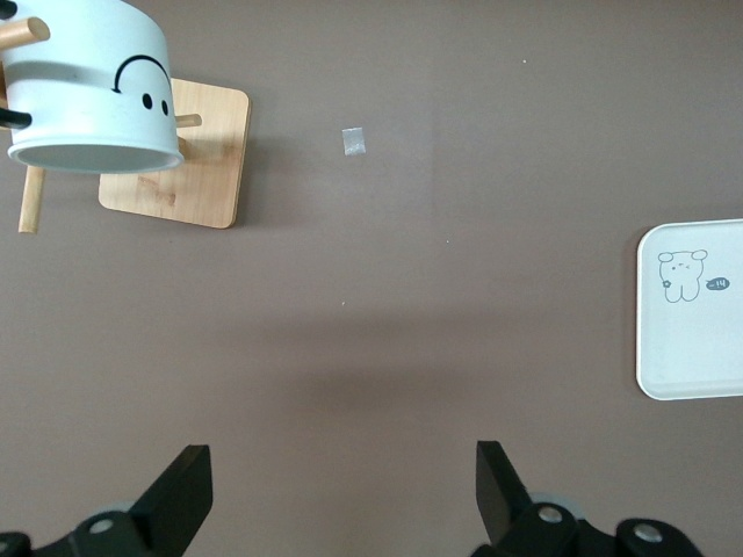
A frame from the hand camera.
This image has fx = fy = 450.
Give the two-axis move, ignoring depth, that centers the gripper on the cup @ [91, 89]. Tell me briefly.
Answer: You'd go 14.6cm to the left and 16.1cm up.
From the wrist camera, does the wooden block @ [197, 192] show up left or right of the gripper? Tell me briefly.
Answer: Left for the wooden block @ [197, 192].
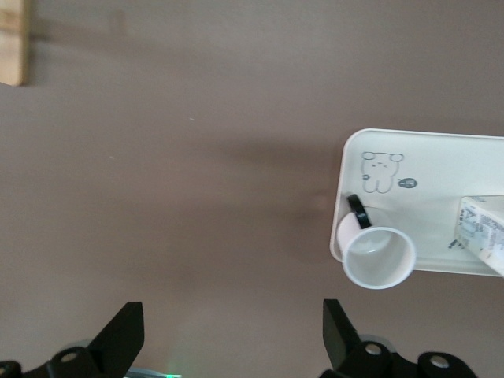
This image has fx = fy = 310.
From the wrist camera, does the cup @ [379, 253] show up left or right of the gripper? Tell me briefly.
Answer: Right for the cup @ [379, 253].
